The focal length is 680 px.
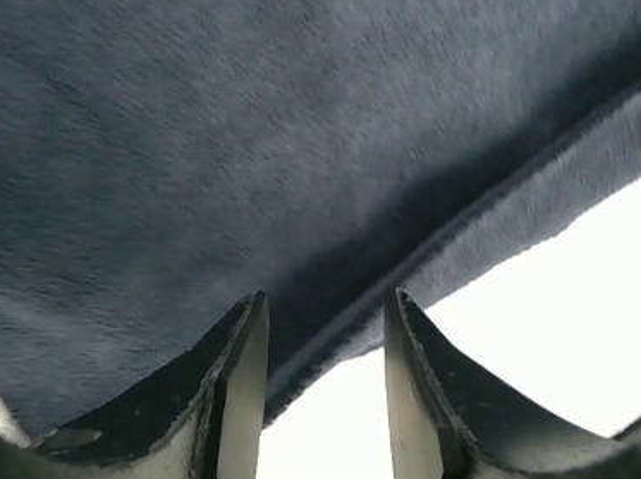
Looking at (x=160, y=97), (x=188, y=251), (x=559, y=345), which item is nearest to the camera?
(x=160, y=97)

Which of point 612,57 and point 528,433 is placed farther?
point 612,57

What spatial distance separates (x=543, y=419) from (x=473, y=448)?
0.018 metres

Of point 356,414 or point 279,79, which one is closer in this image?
point 279,79

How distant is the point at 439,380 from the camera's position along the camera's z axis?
0.093m

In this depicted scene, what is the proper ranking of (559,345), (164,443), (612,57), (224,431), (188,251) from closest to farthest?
(164,443) → (224,431) → (188,251) → (612,57) → (559,345)

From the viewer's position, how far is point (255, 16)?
132mm

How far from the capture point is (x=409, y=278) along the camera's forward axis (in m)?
0.187

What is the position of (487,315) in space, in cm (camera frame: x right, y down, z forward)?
(6.2, 2.8, 25.1)

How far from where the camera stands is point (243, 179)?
0.492 ft

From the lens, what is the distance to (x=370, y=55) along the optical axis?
15.2 centimetres

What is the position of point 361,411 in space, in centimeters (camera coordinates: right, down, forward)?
(1.4, 6.0, 23.7)

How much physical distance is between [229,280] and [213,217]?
1.9 centimetres

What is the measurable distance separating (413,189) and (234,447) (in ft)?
0.331

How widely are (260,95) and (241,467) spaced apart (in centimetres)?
7.5

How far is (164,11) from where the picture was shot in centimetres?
12.2

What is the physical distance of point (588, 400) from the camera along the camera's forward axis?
34.1 cm

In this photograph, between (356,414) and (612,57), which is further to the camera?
(356,414)

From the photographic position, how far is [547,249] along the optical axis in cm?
25.0

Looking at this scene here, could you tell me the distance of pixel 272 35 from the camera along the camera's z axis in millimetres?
136

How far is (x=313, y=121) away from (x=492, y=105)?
2.23 inches

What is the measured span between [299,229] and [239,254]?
0.016 meters

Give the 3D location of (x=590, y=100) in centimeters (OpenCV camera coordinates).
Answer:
(8.2, -4.2, 20.2)
